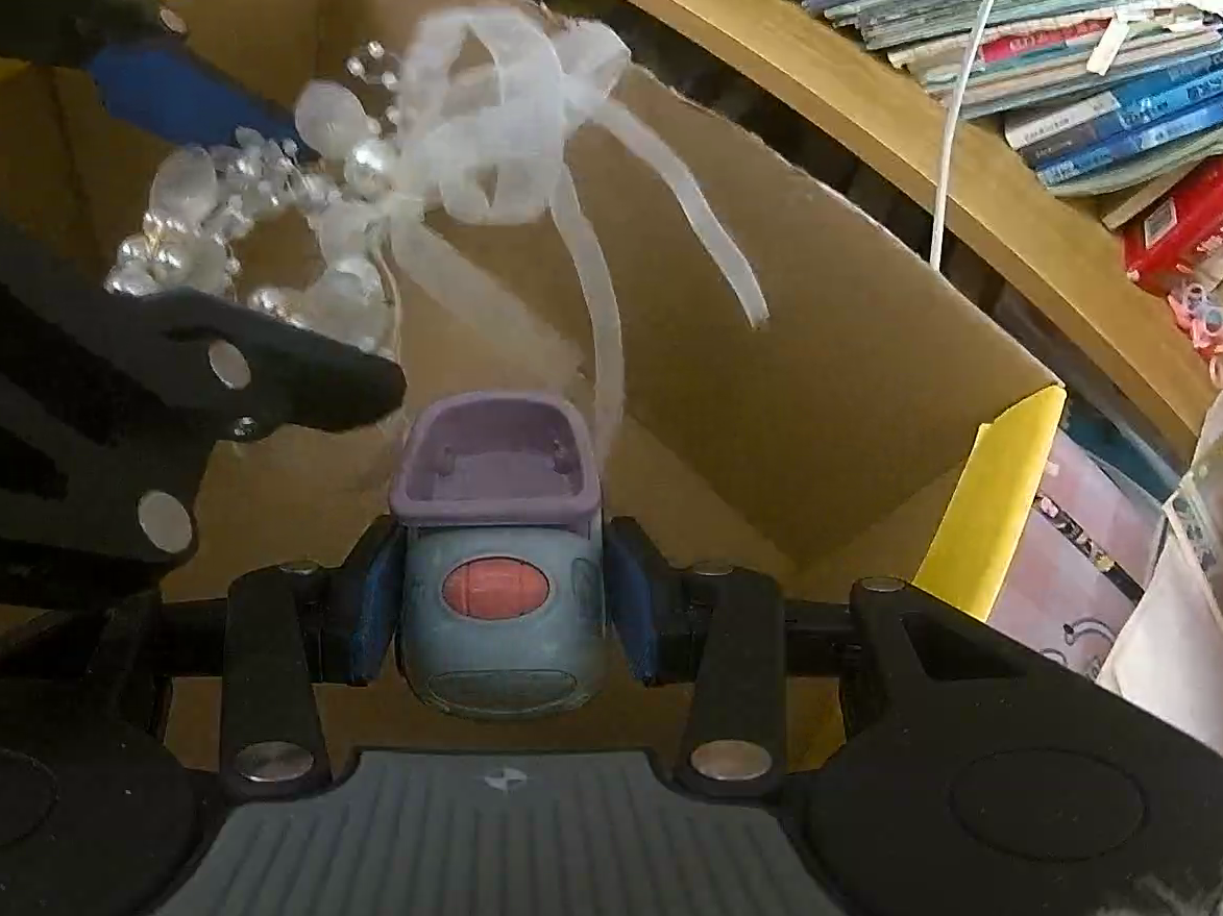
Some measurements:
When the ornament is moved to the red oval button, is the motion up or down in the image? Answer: Down
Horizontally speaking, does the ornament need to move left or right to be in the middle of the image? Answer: Right
